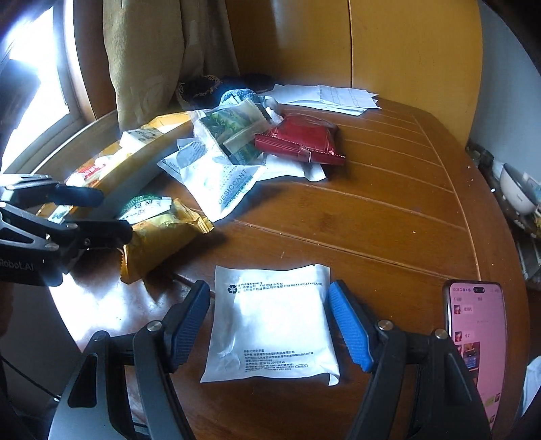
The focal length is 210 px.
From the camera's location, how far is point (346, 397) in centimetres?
7.8

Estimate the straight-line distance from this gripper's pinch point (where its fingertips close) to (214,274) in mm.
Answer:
38

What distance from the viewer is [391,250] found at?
0.448ft

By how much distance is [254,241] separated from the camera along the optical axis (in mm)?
154

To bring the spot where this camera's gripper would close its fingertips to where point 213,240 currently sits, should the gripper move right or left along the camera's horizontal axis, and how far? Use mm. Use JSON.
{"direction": "left", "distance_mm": 44}

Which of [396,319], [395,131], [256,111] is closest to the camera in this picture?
[396,319]

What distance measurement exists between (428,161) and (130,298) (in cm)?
37.5

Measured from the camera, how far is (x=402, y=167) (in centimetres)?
21.0

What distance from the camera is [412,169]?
20.7 centimetres

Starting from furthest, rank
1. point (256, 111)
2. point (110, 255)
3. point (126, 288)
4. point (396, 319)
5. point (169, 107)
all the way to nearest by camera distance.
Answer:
point (169, 107) > point (256, 111) > point (110, 255) > point (126, 288) > point (396, 319)

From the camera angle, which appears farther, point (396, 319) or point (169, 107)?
point (169, 107)

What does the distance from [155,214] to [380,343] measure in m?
0.16

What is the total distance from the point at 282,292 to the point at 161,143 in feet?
0.73

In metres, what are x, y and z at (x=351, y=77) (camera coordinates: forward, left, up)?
(0.474, -0.250, 0.458)

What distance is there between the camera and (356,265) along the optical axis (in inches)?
5.20

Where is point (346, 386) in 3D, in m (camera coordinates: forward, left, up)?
(0.082, -0.041, -0.084)

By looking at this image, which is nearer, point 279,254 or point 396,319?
point 396,319

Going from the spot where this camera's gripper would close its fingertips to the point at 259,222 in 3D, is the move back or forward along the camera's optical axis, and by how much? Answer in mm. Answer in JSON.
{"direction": "forward", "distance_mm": 37}

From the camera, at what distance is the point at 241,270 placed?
134 millimetres

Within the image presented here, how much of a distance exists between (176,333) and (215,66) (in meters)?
0.77

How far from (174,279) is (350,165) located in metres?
0.21

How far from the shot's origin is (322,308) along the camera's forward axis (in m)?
0.11

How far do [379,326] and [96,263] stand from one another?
0.754 feet

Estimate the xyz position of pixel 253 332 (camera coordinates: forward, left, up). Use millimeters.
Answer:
(104, 9, -57)

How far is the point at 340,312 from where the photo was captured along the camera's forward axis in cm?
9.5

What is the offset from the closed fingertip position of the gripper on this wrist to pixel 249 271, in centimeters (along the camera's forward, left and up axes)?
(0.3, 1.4, 0.9)

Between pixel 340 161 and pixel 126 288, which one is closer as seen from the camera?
pixel 126 288
